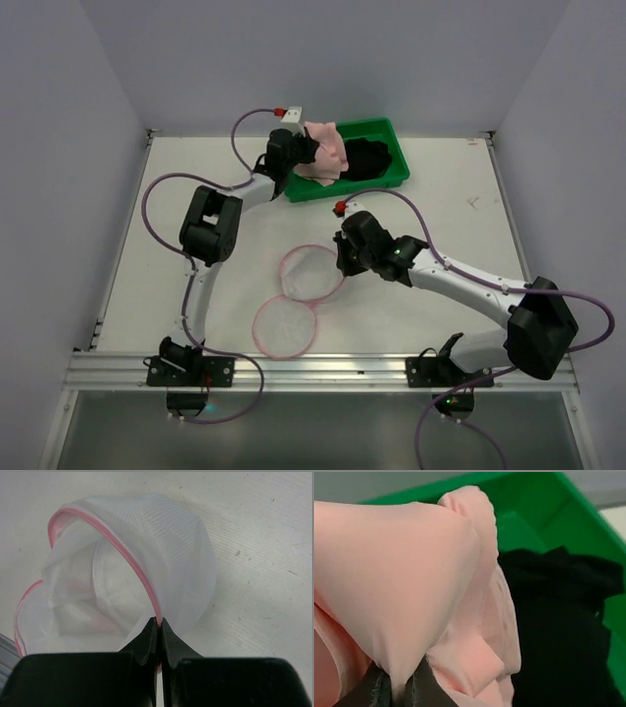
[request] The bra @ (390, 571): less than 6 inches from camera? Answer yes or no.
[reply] yes
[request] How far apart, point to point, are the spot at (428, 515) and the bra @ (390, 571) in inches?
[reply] 1
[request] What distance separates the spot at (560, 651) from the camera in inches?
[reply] 11
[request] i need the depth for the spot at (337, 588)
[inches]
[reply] 4
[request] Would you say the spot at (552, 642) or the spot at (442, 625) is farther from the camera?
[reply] spot at (552, 642)
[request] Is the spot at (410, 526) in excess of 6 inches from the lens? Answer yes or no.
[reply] no
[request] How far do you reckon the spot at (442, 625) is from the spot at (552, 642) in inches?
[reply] 6
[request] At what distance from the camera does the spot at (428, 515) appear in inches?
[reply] 5
